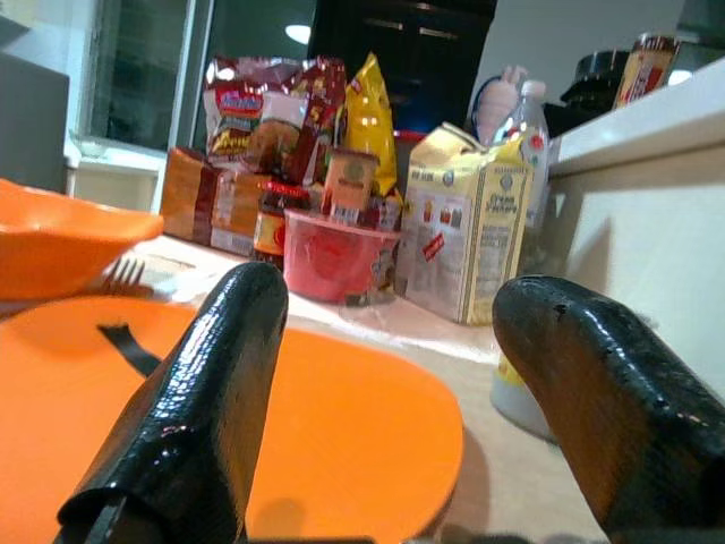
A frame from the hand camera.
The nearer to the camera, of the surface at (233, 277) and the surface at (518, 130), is the surface at (233, 277).
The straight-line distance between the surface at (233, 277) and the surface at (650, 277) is 0.37 metres.
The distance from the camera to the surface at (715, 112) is 0.27 metres.
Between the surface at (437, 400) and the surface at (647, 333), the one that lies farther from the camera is the surface at (437, 400).
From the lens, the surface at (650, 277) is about 0.36 metres away.
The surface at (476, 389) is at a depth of 0.33 metres.
